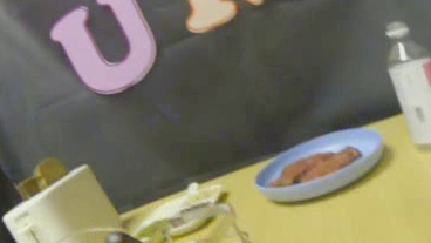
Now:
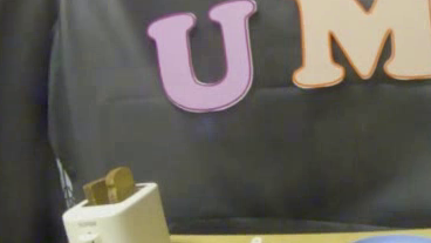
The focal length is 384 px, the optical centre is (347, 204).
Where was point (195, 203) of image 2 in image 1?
[146, 176]
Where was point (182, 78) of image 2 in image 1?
[94, 65]
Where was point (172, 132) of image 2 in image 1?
[104, 118]
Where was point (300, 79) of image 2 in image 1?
[194, 25]
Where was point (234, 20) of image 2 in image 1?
out of view
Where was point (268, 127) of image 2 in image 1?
[186, 82]
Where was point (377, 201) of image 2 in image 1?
[314, 117]
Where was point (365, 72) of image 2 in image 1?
out of view
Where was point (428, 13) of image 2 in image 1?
out of view
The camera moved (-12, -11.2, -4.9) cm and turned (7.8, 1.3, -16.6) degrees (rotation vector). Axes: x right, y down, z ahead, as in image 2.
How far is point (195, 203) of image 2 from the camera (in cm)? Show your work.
Match in image 1: (146, 176)
Lens distortion: too large to triangulate
Depth ≈ 97.0 cm
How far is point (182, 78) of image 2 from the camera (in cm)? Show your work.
Match in image 1: (94, 65)
Lens distortion: too large to triangulate
Depth ≈ 86.2 cm
